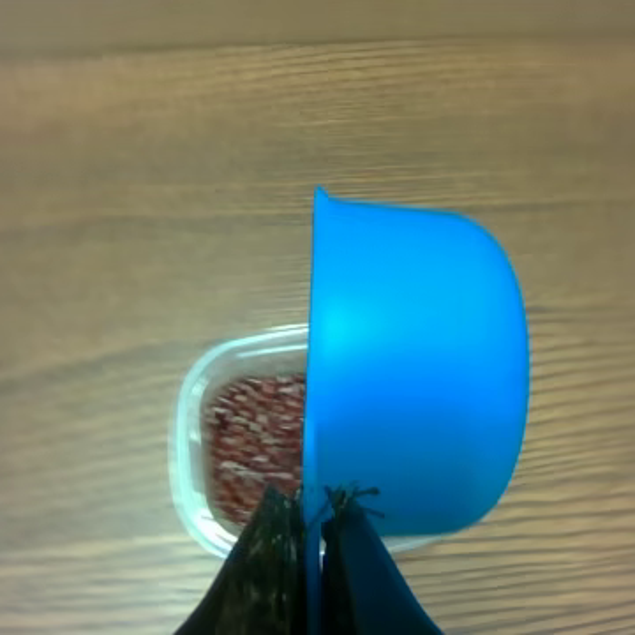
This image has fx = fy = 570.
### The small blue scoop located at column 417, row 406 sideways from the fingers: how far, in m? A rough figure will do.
right by 0.02 m

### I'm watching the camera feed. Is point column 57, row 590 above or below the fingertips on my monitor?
below

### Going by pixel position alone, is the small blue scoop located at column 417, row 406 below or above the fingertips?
above

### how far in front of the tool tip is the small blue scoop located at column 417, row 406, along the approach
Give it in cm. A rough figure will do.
roughly 2 cm

